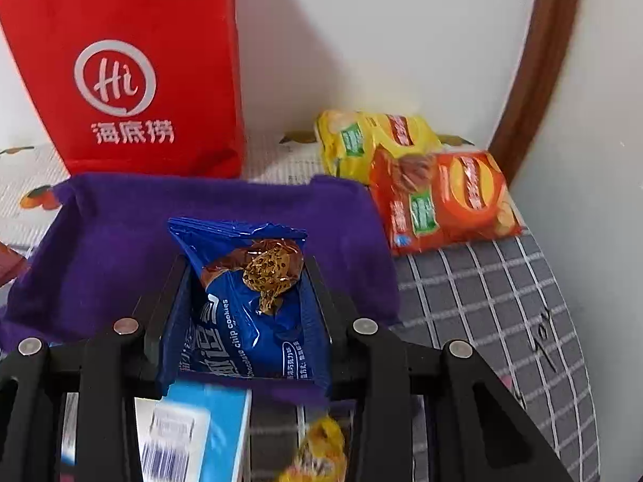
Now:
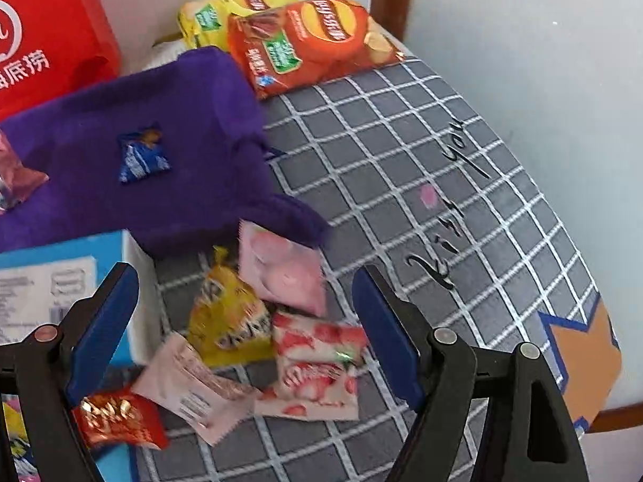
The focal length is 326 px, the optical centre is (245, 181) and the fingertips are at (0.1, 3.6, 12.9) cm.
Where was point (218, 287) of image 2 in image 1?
[329, 465]
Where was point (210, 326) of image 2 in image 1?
out of view
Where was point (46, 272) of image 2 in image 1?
[148, 406]
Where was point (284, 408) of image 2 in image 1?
out of view
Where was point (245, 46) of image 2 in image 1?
[390, 194]
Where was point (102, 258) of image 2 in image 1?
[217, 417]
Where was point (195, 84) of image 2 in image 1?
[329, 218]
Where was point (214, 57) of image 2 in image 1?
[355, 197]
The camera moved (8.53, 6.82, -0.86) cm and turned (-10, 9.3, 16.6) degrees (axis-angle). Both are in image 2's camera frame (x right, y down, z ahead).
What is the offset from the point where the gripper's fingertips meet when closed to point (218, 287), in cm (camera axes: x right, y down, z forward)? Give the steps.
Match in image 1: (329, 465)
Lens distortion: too large to triangulate
Estimated depth ≈ 18.0 cm
Right of the camera ≈ -1.6 cm
Down from the camera ≈ 6.1 cm
Offset = (right, down, depth) - fingertips = (-1.6, 6.1, 18.0) - (0.1, 3.6, 12.9) = (-1.7, 2.5, 5.1) cm
Between the fingers? no
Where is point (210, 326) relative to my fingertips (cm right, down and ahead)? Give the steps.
Match in image 1: out of view, so can't triangulate
Estimated depth ≈ 18.5 cm
Right of the camera ≈ -2.2 cm
Down from the camera ≈ 8.9 cm
Offset = (right, down, depth) - fingertips = (-2.2, 8.9, 18.5) - (0.1, 3.6, 12.9) = (-2.3, 5.3, 5.6) cm
Between the fingers? no
